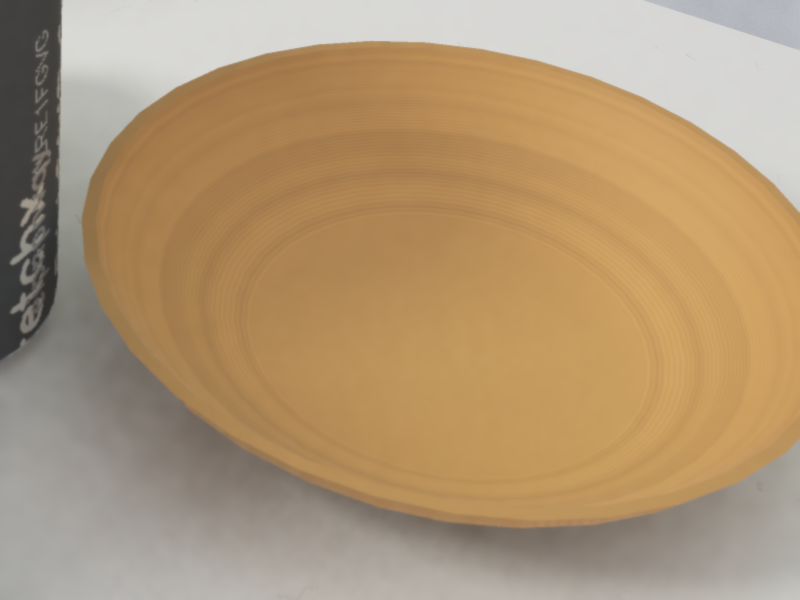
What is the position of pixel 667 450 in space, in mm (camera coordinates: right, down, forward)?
(56, 32, 343)

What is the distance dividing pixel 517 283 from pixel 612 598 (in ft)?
0.309

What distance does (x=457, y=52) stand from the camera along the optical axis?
0.418 meters

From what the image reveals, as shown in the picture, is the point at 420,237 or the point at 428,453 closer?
the point at 428,453

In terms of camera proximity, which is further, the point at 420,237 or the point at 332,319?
the point at 420,237

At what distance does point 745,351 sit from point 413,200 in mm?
93

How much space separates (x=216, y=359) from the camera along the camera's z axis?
0.347 metres

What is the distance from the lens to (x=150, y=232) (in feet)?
1.189

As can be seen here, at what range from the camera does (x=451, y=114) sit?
41.8cm

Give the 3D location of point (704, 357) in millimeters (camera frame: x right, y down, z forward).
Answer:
(69, 13, 370)

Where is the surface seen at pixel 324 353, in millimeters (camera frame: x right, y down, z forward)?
(-17, 12, 361)

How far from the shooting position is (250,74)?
1.307ft

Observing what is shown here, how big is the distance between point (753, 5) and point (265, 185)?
27.9 cm

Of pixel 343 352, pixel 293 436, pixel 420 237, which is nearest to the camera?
pixel 293 436

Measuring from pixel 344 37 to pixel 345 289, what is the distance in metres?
0.124

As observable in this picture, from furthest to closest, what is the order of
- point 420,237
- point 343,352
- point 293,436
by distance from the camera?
point 420,237 > point 343,352 > point 293,436

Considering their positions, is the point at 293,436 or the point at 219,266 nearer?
the point at 293,436

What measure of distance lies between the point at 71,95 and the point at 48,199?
10.4cm

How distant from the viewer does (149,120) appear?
1.227 ft

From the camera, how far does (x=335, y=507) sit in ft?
1.086

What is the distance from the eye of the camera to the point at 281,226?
1.285ft

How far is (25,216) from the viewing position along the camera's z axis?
1.076ft

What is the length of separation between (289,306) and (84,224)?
55 millimetres
